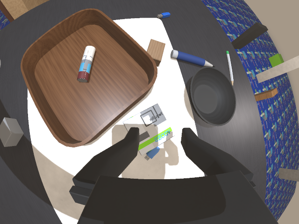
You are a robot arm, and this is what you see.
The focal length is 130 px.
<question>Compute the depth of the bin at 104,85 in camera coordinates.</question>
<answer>It's about 22.1 centimeters away.</answer>
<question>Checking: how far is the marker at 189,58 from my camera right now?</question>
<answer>I'd estimate 25.0 centimeters.</answer>
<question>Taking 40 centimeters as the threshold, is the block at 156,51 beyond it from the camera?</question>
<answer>No</answer>
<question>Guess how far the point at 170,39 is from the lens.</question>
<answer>Roughly 27.0 centimeters.</answer>
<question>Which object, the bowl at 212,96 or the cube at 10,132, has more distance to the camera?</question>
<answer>That's the bowl.</answer>
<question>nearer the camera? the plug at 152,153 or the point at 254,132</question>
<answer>The plug at 152,153, I think.</answer>
